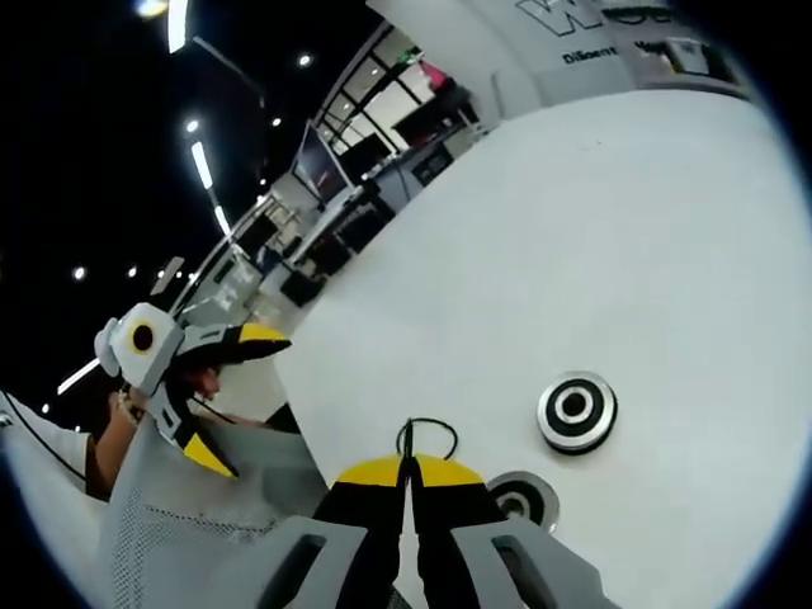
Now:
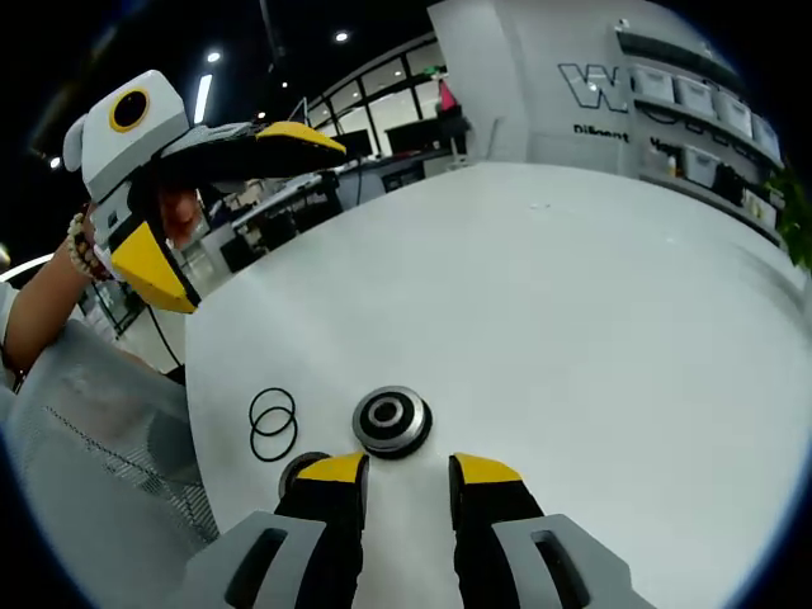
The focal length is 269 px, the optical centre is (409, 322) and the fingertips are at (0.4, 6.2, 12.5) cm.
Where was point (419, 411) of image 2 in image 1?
[607, 392]
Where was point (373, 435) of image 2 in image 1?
[570, 434]
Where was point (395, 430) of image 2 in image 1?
[591, 421]
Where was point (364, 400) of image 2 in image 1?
[544, 399]
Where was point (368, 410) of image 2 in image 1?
[554, 406]
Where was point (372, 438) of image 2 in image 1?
[569, 437]
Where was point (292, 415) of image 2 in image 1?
[455, 441]
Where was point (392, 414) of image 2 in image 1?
[582, 406]
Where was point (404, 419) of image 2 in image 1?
[596, 406]
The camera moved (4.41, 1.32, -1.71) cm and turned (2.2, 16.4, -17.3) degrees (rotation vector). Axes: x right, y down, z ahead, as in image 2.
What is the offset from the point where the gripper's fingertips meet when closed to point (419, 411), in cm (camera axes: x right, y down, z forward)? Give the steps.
Match in image 1: (607, 392)
Lens distortion: too large to triangulate
Estimated depth ~ 13.8 cm
Right of the camera ~ 0.5 cm
Down from the camera ~ 4.8 cm
Offset = (right, down, depth) - fingertips = (0.5, 4.8, 13.8) - (0.4, 6.2, 12.5) = (0.1, -1.4, 1.3) cm
Between the fingers? maybe
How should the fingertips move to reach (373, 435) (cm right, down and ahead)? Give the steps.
Match in image 1: (570, 434)
Lens distortion: too large to triangulate
Estimated depth ~ 13.2 cm
Right of the camera ~ -1.9 cm
Down from the camera ~ 6.0 cm
Offset = (right, down, depth) - fingertips = (-1.9, 6.0, 13.2) - (0.4, 6.2, 12.5) = (-2.3, -0.2, 0.7) cm
Between the fingers? maybe
